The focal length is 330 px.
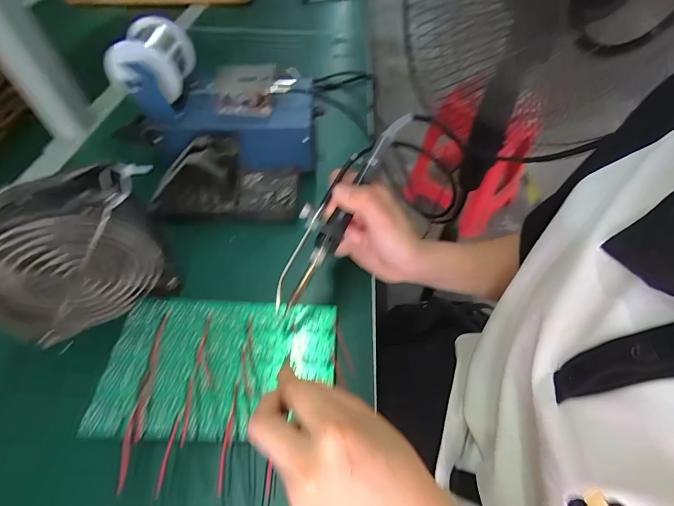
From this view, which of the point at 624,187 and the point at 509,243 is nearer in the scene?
the point at 624,187

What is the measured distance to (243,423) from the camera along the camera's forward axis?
0.761 ft

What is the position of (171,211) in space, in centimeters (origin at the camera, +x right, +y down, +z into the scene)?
(-17.3, -4.4, 34.1)

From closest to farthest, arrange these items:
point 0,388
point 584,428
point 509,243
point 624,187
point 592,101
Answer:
point 584,428 → point 624,187 → point 0,388 → point 509,243 → point 592,101

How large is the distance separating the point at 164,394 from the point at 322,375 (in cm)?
11.7

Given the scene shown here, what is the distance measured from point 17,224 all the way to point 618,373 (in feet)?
1.176

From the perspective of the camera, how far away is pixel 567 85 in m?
0.473

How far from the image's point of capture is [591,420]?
188 mm

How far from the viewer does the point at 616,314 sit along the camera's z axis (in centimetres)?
19.6

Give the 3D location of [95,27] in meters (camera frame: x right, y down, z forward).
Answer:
(-0.561, -0.524, 0.759)

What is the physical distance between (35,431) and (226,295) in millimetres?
215

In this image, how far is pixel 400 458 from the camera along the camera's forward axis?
0.640 feet

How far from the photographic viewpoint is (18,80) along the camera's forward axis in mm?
398

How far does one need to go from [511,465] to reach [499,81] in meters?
0.494

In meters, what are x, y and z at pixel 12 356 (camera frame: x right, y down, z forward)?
(-0.270, 0.086, 0.273)

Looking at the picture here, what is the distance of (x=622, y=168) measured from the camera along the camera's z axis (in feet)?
0.746

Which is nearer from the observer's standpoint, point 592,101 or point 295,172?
point 295,172

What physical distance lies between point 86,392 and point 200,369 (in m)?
0.123

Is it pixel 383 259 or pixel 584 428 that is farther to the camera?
pixel 383 259

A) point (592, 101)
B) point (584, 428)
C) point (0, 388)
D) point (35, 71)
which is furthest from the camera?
point (592, 101)

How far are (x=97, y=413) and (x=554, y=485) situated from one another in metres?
0.306

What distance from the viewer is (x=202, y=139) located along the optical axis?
339 millimetres

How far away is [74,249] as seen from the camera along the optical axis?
0.228m
